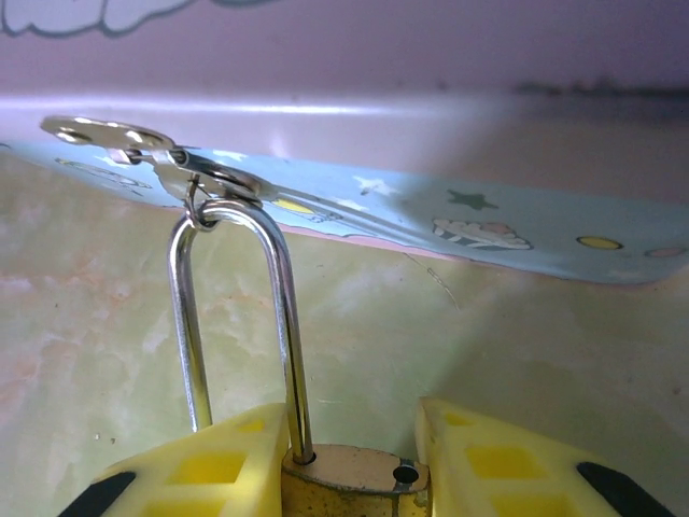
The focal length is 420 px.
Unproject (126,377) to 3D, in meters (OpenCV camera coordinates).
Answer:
(-0.072, 0.038, 0.135)

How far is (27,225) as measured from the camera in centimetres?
17.7

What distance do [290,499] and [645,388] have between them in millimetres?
71

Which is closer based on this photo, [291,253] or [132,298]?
[291,253]

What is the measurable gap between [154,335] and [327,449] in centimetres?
7.5

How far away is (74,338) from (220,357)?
0.219ft

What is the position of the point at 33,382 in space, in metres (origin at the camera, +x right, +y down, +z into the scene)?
(-0.116, 0.046, 0.153)

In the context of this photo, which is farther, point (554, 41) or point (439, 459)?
point (439, 459)

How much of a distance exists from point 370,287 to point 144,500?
0.066m

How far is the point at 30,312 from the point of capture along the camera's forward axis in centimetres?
16.3

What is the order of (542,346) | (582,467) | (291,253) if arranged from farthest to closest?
(291,253) → (542,346) → (582,467)

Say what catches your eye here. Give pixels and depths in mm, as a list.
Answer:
- pale-blue cartoon tin (431, 221): 70 mm
- silvery shackle (282, 312): 81 mm
- small metal key (102, 134): 61 mm
- brass padlock (355, 474): 78 mm

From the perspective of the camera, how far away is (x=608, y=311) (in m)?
0.086

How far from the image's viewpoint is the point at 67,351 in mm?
149

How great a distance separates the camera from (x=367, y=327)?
4.17 inches

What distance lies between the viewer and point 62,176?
0.174 metres

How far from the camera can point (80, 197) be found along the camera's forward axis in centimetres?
16.6

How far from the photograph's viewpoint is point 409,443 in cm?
9.6
